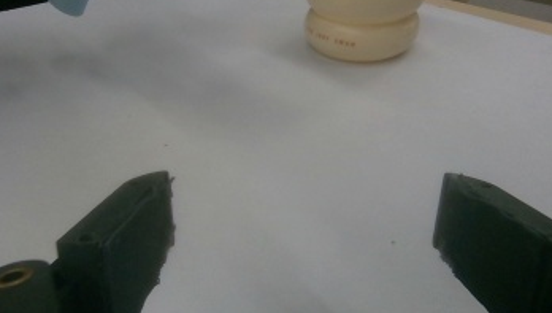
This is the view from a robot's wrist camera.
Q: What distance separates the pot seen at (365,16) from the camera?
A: 277 mm
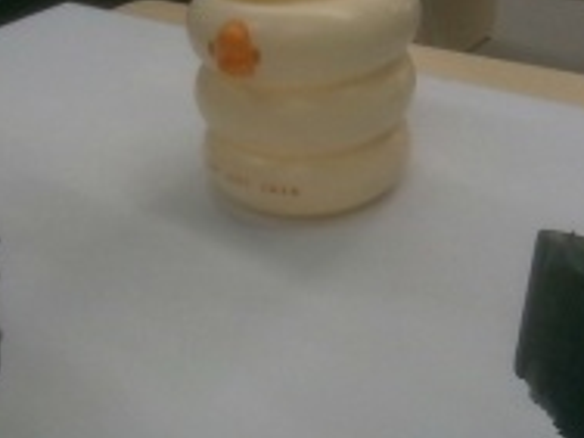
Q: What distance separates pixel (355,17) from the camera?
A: 278 mm
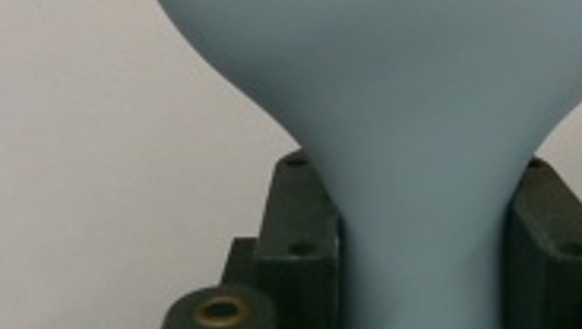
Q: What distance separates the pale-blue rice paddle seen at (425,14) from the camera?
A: 68 mm
